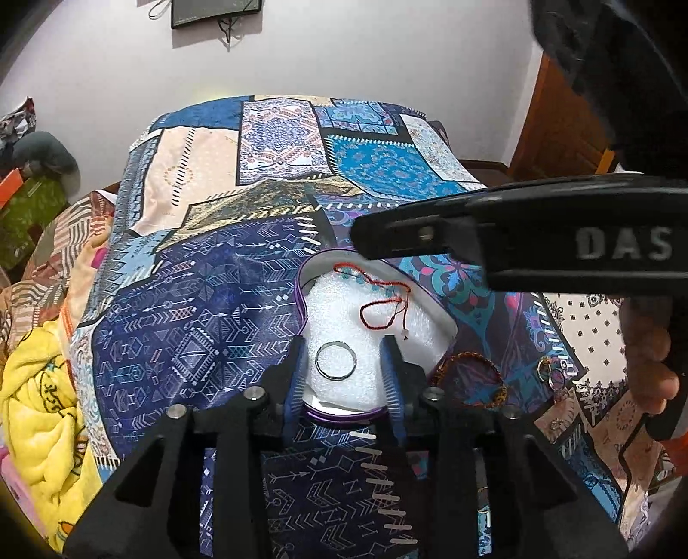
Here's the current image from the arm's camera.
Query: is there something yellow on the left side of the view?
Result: yes, a yellow cloth
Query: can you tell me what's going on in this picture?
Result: a black gripper is reaching toward an open box with a ring and a red string in it, sitting on a bed with a patchwork-print cover.
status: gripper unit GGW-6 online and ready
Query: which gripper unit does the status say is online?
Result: the status says unit GGW-6 is online.
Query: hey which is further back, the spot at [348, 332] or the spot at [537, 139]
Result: The spot at [537, 139].
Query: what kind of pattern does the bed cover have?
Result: a patchwork print
